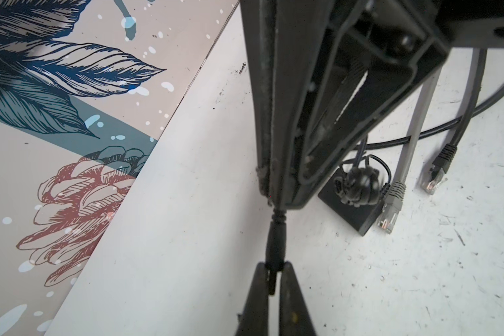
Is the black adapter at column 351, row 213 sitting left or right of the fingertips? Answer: right
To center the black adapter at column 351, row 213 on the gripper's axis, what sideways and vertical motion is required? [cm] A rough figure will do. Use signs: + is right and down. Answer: 8, 6
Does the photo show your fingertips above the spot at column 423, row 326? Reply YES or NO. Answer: YES
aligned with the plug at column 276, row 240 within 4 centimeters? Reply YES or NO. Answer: YES
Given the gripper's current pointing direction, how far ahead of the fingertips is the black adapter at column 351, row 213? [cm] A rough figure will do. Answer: 10
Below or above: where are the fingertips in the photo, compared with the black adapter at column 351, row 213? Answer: below
